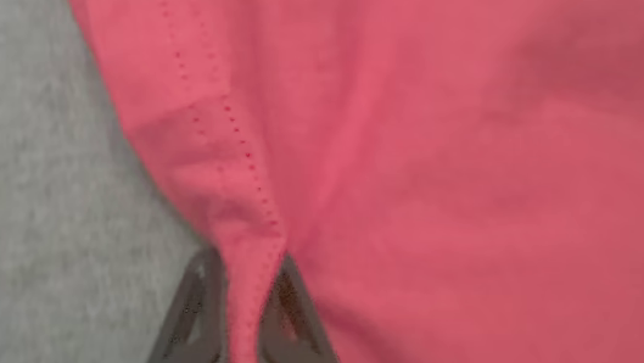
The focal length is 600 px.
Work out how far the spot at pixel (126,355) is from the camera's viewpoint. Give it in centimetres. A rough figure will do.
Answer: about 9cm
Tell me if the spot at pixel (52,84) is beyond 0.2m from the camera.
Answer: nope
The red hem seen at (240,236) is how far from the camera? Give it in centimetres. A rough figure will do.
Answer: about 10cm
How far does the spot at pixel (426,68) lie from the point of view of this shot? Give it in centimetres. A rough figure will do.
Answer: about 12cm
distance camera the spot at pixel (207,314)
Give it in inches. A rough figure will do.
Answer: about 3in
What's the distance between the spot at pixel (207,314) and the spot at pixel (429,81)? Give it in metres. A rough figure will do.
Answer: about 0.06m
